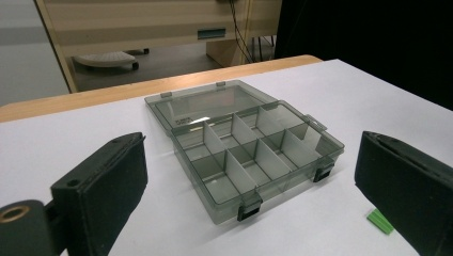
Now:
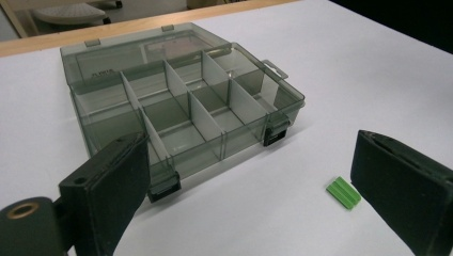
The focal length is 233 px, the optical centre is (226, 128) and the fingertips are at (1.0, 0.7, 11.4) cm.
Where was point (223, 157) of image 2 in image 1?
[285, 189]
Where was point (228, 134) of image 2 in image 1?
[294, 172]
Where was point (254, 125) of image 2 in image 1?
[311, 165]
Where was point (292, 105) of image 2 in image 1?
[335, 151]
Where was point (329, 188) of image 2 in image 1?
[369, 217]
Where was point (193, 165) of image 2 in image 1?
[265, 195]
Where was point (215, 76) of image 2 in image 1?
[269, 126]
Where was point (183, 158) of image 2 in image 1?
[265, 188]
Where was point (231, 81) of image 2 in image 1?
[286, 131]
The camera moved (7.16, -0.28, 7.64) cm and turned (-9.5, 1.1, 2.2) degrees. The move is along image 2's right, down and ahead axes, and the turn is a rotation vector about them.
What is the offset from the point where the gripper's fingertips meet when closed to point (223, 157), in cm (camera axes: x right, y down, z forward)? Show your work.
Match in image 1: (285, 189)
Lens distortion: small
Corrected for the turn = (285, 189) rotated by (9.5, -1.1, -2.2) degrees = (280, 147)
Shift in x = 280 - 223 = 57 px
Pixels from centre = 280 - 226 = 54 px
Depth = (focal length × move right - pixels from centre × move ahead) / shift = (233 × 7.16 - 54 × 7.64) / 57 = (1668.28 - 412.56) / 57 = 1255.72 / 57 = 22.0 cm
Right of the camera = (x - centre x) × depth / focal length = (223 - 226) × 22.0 / 233 = -0.3 cm
Down from the camera = (y - centre y) × depth / focal length = (157 - 128) × 22.0 / 233 = 2.7 cm
From the fingertips = (right, down, depth) - fingertips = (-0.3, 2.7, 22.0) - (1.0, 0.7, 11.4) = (-1.3, 2.0, 10.6) cm
Is that point where the fingertips would close? no
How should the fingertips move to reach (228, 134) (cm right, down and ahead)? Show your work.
Match in image 1: (294, 172)
Lens distortion: small
Corrected for the turn = (294, 172) rotated by (9.5, -1.1, -2.2) degrees = (289, 130)
Shift in x = 289 - 228 = 61 px
Pixels from centre = 289 - 226 = 63 px
Depth = (focal length × move right - pixels from centre × move ahead) / shift = (233 × 7.16 - 63 × 7.64) / 61 = (1668.28 - 481.32) / 61 = 1186.96 / 61 = 19.5 cm
Right of the camera = (x - centre x) × depth / focal length = (228 - 226) × 19.5 / 233 = 0.2 cm
Down from the camera = (y - centre y) × depth / focal length = (134 - 128) × 19.5 / 233 = 0.5 cm
From the fingertips = (right, down, depth) - fingertips = (0.2, 0.5, 19.5) - (1.0, 0.7, 11.4) = (-0.8, -0.2, 8.1) cm
Is that point where the fingertips would close? no
